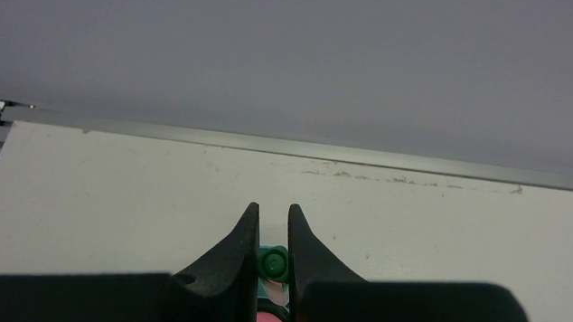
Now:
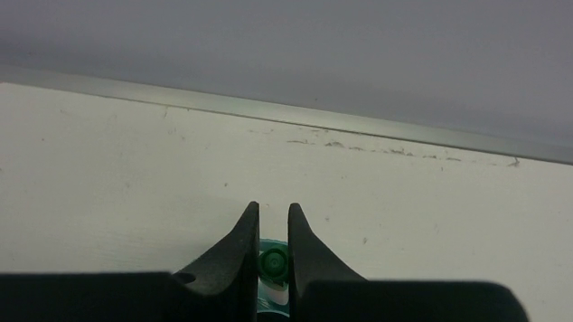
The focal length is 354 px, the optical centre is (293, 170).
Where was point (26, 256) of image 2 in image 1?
[100, 258]
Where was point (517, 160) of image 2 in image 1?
[520, 187]
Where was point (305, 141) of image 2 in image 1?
[317, 172]
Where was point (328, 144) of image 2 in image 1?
[337, 174]
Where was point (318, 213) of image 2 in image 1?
[326, 232]
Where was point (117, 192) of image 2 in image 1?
[166, 212]
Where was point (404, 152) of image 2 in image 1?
[406, 180]
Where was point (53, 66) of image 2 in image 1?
[125, 117]
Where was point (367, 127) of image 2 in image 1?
[373, 159]
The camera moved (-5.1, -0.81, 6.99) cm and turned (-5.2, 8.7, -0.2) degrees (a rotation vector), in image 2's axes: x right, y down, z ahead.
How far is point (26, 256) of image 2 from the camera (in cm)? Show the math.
Same point in image 1: (100, 258)
Lens distortion: small
With the camera's turn undone = (100, 258) rotated by (5.2, -8.7, 0.2) degrees = (28, 231)
Shift in y = 231 - 256 = -25 px
Pixels from centre = 231 - 170 = 61 px
Depth = (focal length · move down - pixels from centre · move ahead) / shift = (354 · (-0.81) - 61 · 6.99) / (-25) = (-286.74 - 426.39) / (-25) = -713.13 / (-25) = 28.5 cm
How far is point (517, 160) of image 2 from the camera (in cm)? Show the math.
Same point in image 1: (520, 187)
Lens distortion: small
With the camera's turn undone = (520, 187) rotated by (5.2, -8.7, 0.2) degrees = (450, 155)
Shift in x = 450 - 517 = -67 px
Pixels from centre = 450 - 293 = 157 px
Depth = (focal length · move right - pixels from centre · move ahead) / shift = (354 · (-5.1) - 157 · 6.99) / (-67) = (-1805.4 - 1097.43) / (-67) = -2902.83 / (-67) = 43.3 cm
